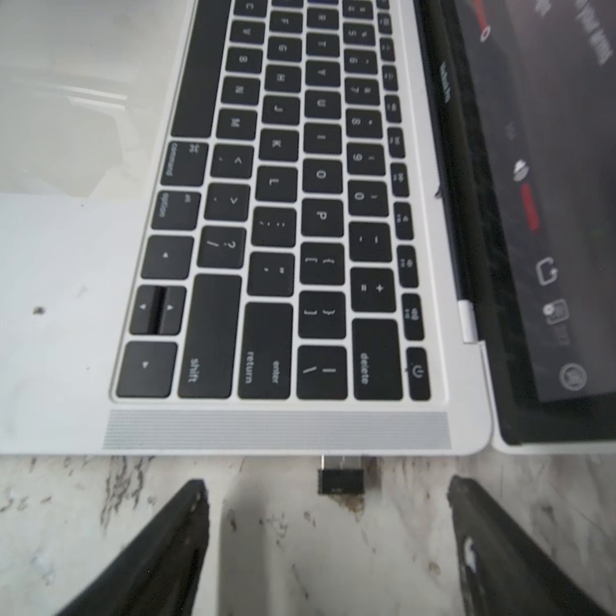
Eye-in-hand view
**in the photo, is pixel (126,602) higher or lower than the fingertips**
lower

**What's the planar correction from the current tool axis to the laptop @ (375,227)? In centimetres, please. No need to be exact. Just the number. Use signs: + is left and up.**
-2, 5

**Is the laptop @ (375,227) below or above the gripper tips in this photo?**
above

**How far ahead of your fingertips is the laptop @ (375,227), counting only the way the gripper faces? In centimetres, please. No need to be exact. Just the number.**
7

